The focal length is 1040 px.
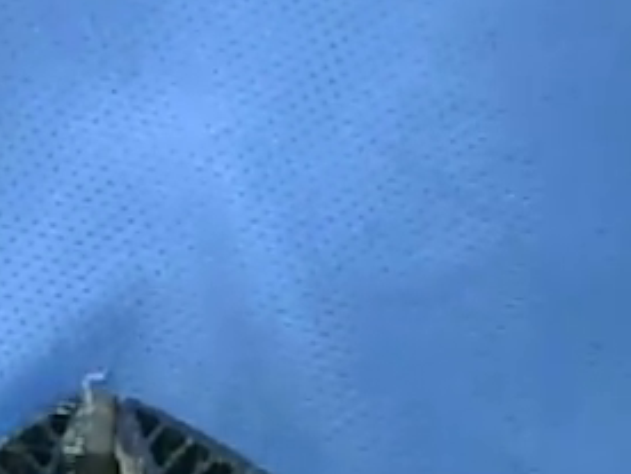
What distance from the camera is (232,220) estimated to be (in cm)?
11.8

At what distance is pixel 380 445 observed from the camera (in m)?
0.12

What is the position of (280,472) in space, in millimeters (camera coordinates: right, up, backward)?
(-4, -27, -121)

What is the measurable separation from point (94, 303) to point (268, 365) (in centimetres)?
2.1

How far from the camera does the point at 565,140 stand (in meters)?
0.12

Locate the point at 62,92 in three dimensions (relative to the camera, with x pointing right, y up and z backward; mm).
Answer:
(-28, 16, -113)

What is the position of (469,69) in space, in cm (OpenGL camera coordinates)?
(1.7, 1.9, -12.2)

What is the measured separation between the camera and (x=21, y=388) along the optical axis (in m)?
0.11

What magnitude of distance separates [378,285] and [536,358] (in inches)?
0.80

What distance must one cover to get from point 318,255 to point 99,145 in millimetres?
28

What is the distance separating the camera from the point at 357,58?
4.71 inches

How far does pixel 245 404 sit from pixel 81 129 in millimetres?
37

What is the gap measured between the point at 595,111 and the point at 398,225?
0.03m

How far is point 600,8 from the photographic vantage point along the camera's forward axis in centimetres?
12.3

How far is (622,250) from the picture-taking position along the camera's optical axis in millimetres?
126

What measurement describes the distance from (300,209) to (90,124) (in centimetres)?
2.6

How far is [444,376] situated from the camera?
12.4 centimetres

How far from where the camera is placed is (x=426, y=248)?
0.12 m
